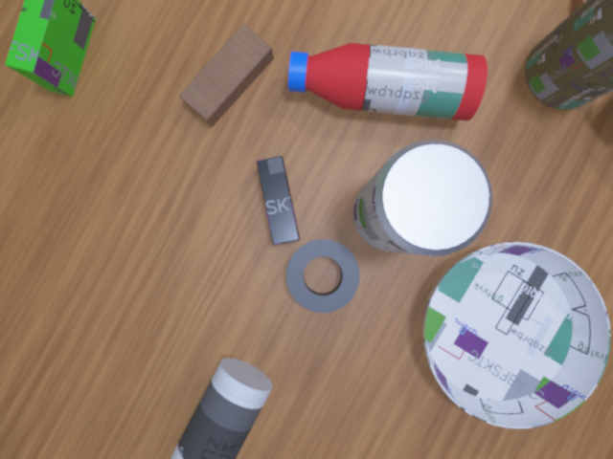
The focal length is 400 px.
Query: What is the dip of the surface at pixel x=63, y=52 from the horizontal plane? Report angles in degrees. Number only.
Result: 90
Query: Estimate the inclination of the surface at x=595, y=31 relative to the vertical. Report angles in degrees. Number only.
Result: 0
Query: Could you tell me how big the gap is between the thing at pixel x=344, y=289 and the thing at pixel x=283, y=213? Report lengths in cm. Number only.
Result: 0.5
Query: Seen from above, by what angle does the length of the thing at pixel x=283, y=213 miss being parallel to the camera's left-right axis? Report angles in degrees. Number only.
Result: 78
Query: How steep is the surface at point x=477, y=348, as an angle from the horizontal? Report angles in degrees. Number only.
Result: 0
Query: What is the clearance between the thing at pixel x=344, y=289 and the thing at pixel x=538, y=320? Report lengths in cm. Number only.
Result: 5.5
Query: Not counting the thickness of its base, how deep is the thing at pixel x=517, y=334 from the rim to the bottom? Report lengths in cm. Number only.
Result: 3.0
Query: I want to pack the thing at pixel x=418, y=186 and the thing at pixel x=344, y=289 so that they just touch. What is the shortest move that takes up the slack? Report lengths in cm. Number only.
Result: 1.6
